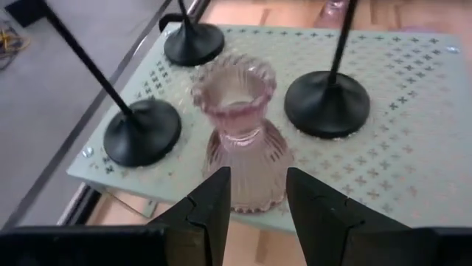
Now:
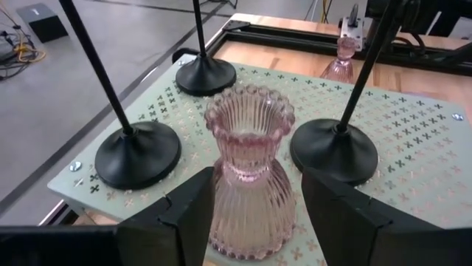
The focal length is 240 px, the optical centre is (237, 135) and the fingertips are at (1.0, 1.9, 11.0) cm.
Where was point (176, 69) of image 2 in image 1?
[163, 41]
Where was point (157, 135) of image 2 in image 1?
[155, 112]
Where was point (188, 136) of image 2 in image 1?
[185, 108]
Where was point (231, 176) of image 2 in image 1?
[227, 143]
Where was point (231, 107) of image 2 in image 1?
[216, 81]
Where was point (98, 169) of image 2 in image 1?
[108, 152]
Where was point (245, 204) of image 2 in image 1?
[244, 165]
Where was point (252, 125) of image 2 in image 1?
[239, 93]
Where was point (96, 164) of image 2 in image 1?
[106, 147]
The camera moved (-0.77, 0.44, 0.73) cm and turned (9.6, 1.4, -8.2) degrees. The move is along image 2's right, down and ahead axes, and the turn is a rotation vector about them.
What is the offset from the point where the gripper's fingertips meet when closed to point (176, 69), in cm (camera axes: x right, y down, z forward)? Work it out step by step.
Same point in image 1: (163, 41)
Lens distortion: small
With the camera's turn undone = (163, 41) rotated by (-9.6, -1.4, 8.2) degrees = (171, 75)
Shift in y = 75 - 69 = 6 px, too small to triangulate
Estimated depth ~ 29.2 cm
Right of the camera = (x - centre x) * depth / focal length = (176 - 237) * 29.2 / 240 = -7.4 cm
Down from the camera = (y - centre y) * depth / focal length = (69 - 135) * 29.2 / 240 = -8.0 cm
From the fingertips = (right, down, depth) - fingertips = (-7.4, -8.0, 29.2) - (1.0, 1.9, 11.0) = (-8.4, -9.9, 18.2) cm
Would the fingertips close on that exact spot? no
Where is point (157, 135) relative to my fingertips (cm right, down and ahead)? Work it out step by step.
Same point in image 1: (155, 112)
Lens distortion: small
With the camera's turn undone = (155, 112) rotated by (-9.6, -1.4, 8.2) degrees = (150, 140)
Shift in x = 150 - 157 = -7 px, too small to triangulate
Estimated depth ~ 19.6 cm
Right of the camera = (x - centre x) * depth / focal length = (157 - 237) * 19.6 / 240 = -6.5 cm
Down from the camera = (y - centre y) * depth / focal length = (135 - 135) * 19.6 / 240 = 0.0 cm
From the fingertips = (right, down, depth) - fingertips = (-6.5, 0.0, 19.6) - (1.0, 1.9, 11.0) = (-7.5, -1.9, 8.6) cm
Would the fingertips close on that exact spot? no
